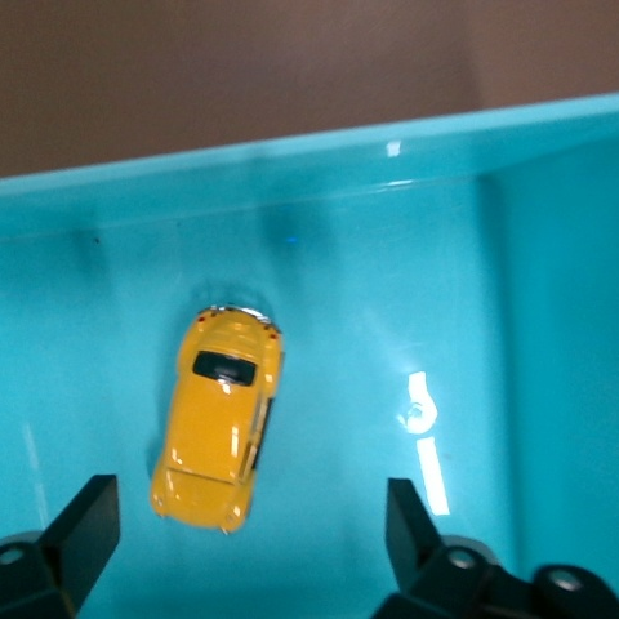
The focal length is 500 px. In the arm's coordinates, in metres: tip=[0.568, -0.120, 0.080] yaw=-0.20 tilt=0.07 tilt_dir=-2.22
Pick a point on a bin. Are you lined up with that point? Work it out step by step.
Bin: at (544, 169)
Spot straight below the gripper: (265, 433)
Error right in the picture ≈ 0.105 m
Error up in the picture ≈ 0.106 m
Picture right, in the arm's axes = (cos(yaw), sin(yaw)) = (cos(-0.20), sin(-0.20)) = (0.980, -0.199)
Picture up, in the arm's axes = (-sin(yaw), cos(yaw)) = (0.199, 0.980)
Move = error right * picture right + error up * picture up = 0.105 * (0.980, -0.199) + 0.106 * (0.199, 0.980) = (0.124, 0.083) m
Goal = tip + move = (0.568, -0.120) + (0.124, 0.083) = (0.692, -0.037) m
Length of the move = sqrt(0.124^2 + 0.083^2) = 0.149 m
Lined up (within 0.02 m)? 0.149 >= 0.02, so no
